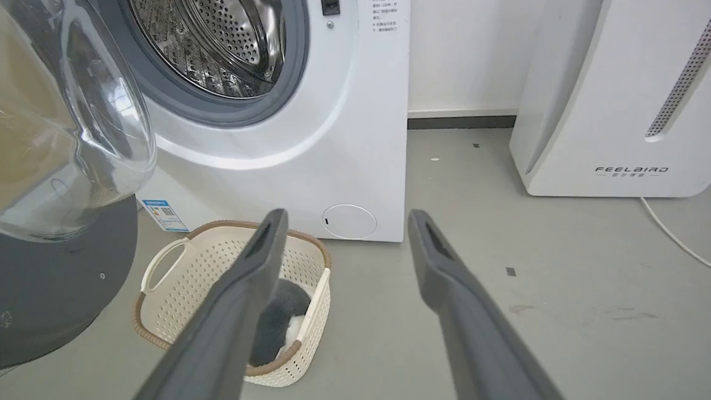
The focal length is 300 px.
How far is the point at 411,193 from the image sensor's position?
818 millimetres

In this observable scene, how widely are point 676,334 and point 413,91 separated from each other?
2.617 feet

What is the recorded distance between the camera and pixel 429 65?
884mm

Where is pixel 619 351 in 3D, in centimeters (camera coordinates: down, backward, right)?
(24.9, -49.5, 43.5)

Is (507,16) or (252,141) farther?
(507,16)

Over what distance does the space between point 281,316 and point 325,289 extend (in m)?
0.079

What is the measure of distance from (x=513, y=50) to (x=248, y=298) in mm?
983

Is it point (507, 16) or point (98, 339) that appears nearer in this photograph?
point (98, 339)

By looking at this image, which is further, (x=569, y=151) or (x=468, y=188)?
(x=468, y=188)

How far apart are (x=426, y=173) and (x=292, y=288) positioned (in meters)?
0.530

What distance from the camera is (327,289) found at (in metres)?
0.476

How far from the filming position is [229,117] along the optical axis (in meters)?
0.511

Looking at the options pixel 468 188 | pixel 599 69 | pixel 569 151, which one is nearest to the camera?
pixel 599 69

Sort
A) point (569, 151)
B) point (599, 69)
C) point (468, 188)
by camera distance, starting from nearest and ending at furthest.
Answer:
point (599, 69) < point (569, 151) < point (468, 188)

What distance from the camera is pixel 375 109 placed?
1.465 feet

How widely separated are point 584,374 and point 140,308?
709 mm

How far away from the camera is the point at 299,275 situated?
2.000 ft

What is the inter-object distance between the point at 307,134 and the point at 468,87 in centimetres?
62.4

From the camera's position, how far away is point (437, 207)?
2.535ft

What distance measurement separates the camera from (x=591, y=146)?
0.623m

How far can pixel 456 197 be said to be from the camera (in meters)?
0.794

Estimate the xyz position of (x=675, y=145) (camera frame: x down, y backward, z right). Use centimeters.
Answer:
(-10.7, -59.3, 62.9)

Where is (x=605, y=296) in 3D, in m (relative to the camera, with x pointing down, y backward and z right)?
(0.178, -0.565, 0.463)
